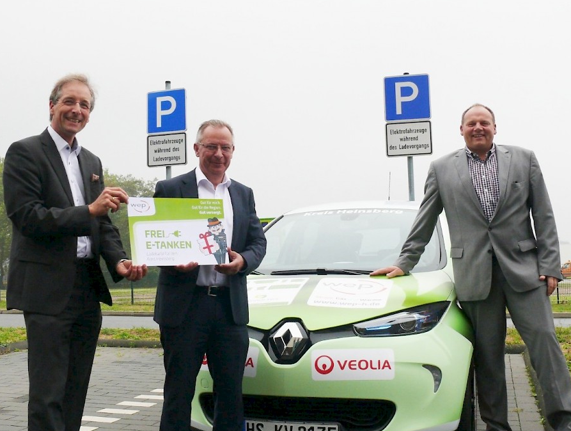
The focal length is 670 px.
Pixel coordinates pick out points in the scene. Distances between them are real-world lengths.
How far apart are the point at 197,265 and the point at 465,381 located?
5.04ft

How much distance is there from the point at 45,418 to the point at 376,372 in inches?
62.3

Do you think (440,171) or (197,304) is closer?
(197,304)

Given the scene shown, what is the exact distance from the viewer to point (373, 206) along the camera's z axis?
513cm

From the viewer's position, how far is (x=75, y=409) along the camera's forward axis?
3.26 m

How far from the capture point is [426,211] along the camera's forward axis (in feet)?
14.3

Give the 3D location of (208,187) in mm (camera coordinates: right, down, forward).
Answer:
(-415, -153, 3603)

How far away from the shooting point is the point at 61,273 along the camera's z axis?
3.04 m

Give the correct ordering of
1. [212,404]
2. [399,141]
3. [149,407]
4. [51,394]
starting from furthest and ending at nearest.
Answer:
[399,141] > [149,407] > [212,404] > [51,394]

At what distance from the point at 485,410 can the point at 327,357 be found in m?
1.25

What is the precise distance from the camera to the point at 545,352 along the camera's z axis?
389cm

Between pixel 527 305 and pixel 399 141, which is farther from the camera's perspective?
pixel 399 141

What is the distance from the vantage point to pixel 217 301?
3447mm

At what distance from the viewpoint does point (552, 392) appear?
12.7ft

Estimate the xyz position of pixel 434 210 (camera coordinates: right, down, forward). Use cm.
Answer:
(97, -4, 438)

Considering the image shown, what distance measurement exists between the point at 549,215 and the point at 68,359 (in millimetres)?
2839

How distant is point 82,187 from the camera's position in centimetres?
330

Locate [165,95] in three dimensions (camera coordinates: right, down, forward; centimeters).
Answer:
(-157, -156, 876)

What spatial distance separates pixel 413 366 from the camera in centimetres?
341

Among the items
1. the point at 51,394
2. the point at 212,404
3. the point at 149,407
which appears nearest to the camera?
the point at 51,394

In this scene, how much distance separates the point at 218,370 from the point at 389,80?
5.77 metres

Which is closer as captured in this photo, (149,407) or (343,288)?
(343,288)

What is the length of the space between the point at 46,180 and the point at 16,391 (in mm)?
3938
